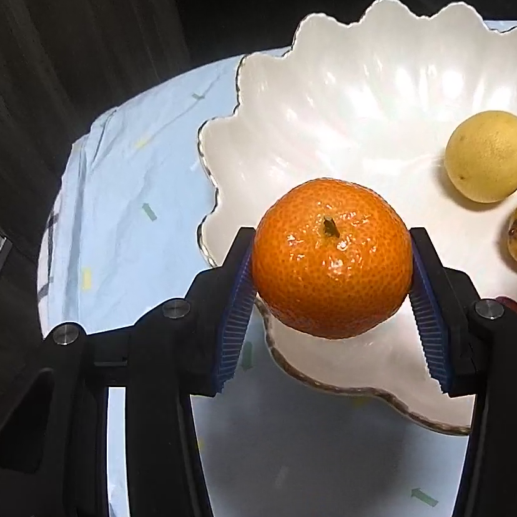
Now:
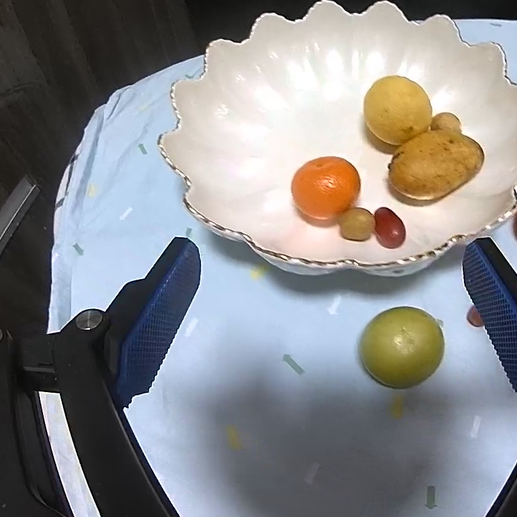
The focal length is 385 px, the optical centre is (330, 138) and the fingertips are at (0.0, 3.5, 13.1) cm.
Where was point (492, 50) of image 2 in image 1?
out of view
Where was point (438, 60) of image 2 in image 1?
out of view
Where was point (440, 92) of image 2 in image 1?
out of view
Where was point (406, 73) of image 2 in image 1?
[493, 98]
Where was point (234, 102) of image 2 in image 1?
[283, 145]
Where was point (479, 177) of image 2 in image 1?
out of view
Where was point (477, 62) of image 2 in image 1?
out of view
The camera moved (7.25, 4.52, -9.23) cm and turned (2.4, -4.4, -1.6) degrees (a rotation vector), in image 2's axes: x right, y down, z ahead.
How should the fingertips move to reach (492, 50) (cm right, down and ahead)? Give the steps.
In image 1: out of view, so can't triangulate
Depth ≈ 31.0 cm
Right of the camera ≈ 14.2 cm
Down from the camera ≈ -7.8 cm
Offset = (right, down, depth) − fingertips = (14.2, -7.8, 31.0) − (0.0, 3.5, 13.1) = (14.2, -11.3, 17.9) cm
Would closing now pinch that exact spot? no
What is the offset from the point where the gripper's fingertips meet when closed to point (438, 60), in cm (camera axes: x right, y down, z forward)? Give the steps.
In image 1: out of view, so can't triangulate
Depth ≈ 35.1 cm
Right of the camera ≈ 10.2 cm
Down from the camera ≈ -7.5 cm
Offset = (right, down, depth) − fingertips = (10.2, -7.5, 35.1) − (0.0, 3.5, 13.1) = (10.2, -11.0, 22.0) cm
Would closing now pinch that exact spot? no
